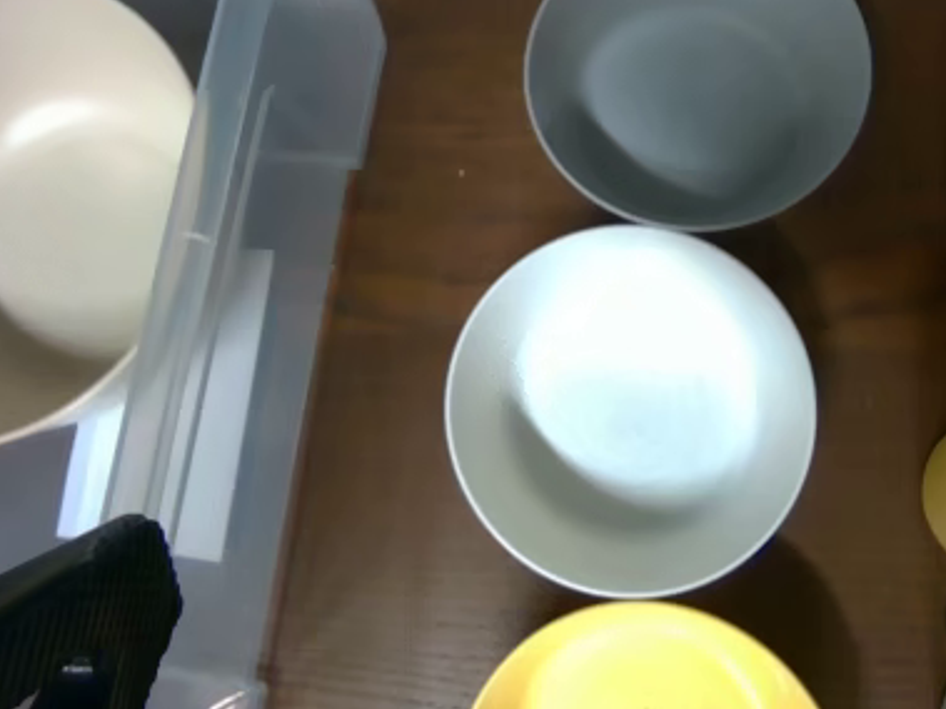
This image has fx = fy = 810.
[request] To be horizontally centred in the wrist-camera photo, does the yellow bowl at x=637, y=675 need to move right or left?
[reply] left
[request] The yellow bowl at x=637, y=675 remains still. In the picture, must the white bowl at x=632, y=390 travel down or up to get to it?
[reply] down
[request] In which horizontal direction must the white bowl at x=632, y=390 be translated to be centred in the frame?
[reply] left
